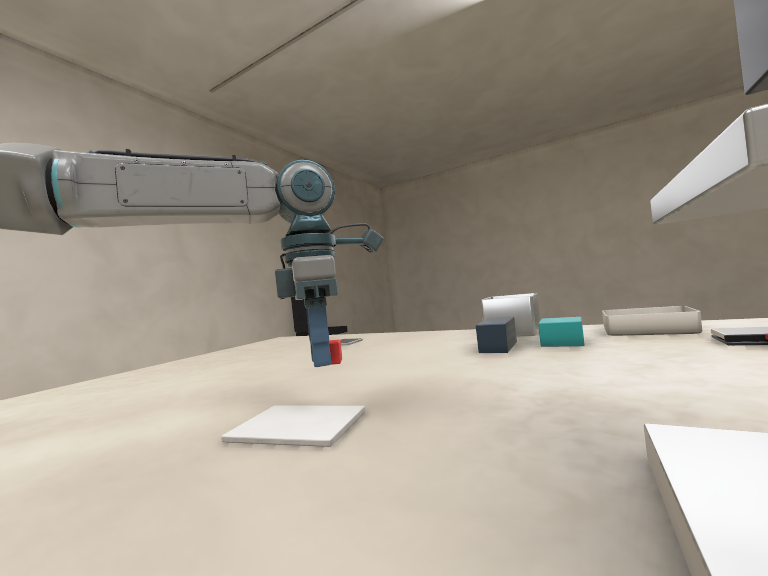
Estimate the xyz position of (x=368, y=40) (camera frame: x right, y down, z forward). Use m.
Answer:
(-0.128, -2.045, 2.841)

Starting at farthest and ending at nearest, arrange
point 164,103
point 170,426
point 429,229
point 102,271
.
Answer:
point 429,229, point 164,103, point 102,271, point 170,426

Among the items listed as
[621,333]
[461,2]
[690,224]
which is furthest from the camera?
[690,224]

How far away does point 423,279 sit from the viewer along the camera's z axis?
6.605 m

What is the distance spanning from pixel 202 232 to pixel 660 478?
396.7 centimetres

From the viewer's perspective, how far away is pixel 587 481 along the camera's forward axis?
0.248m

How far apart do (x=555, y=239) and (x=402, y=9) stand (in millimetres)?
4102

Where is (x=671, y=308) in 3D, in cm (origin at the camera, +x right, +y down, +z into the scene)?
(65.9, 4.7, 78.8)

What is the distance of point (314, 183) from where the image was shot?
1.362 ft

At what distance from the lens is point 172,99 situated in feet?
10.959

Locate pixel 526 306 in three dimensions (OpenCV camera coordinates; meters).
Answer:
(0.354, 0.046, 0.854)

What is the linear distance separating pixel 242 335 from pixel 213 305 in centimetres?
47.9

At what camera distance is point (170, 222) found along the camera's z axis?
40.1cm

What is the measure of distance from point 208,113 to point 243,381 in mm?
3916

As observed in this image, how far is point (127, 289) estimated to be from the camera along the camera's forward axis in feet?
9.535

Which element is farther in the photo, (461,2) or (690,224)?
(690,224)

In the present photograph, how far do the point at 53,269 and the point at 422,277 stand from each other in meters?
5.176

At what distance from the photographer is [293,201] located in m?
0.409

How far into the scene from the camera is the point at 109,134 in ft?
9.525

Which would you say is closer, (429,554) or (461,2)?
(429,554)

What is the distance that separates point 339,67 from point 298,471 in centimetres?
358.6

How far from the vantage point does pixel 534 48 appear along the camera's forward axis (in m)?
3.170

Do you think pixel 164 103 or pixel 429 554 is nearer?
pixel 429 554
